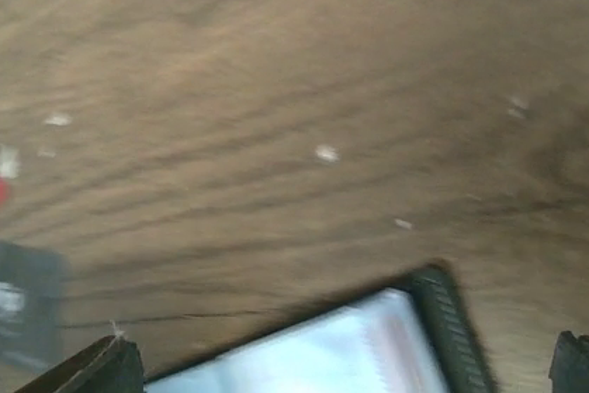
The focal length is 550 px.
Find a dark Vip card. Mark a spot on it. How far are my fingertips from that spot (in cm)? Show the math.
Where the fingertips would meet: pixel (346, 371), depth: about 9.5 cm
Dark Vip card: pixel (4, 286), depth: about 25.4 cm
Ahead = object depth - fingertip depth = 25.4 - 9.5 = 15.9 cm
Right of the fingertips: about -15.7 cm
Down from the fingertips: about 1.9 cm
Straight-line distance = sqrt(ahead^2 + right^2 + down^2) = sqrt(15.9^2 + (-15.7)^2 + 1.9^2) = 22.4 cm
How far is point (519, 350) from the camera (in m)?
0.150
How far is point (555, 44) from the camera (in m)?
0.153
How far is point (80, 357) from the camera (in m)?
0.083
